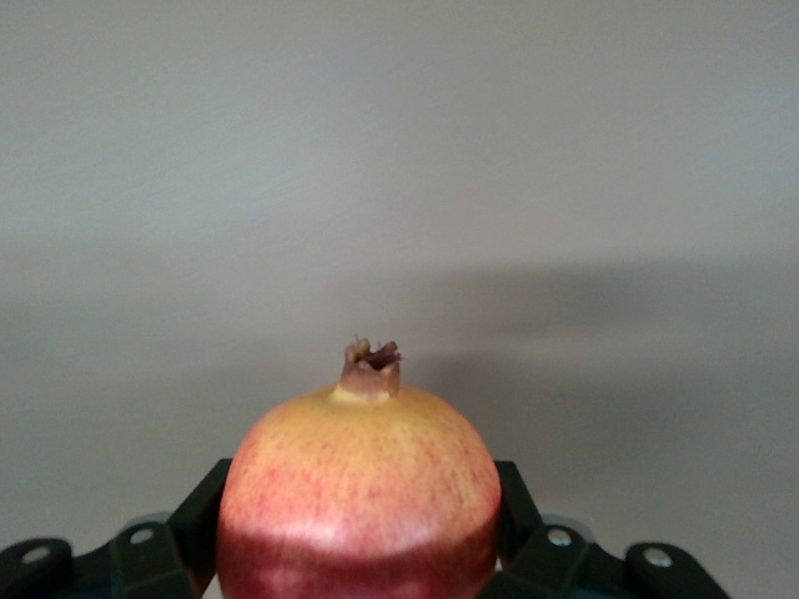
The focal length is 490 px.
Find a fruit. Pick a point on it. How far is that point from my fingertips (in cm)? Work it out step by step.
Where the fingertips would meet: pixel (370, 477), depth: about 16.4 cm
Fruit: pixel (362, 493), depth: about 10.3 cm
Ahead = object depth - fingertip depth = 10.3 - 16.4 = -6.1 cm
Right of the fingertips: about 0.2 cm
Down from the fingertips: about -1.9 cm
Straight-line distance = sqrt(ahead^2 + right^2 + down^2) = sqrt((-6.1)^2 + 0.2^2 + (-1.9)^2) = 6.4 cm
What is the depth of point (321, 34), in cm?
22.1
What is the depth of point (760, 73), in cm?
20.9
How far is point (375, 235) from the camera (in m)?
0.232
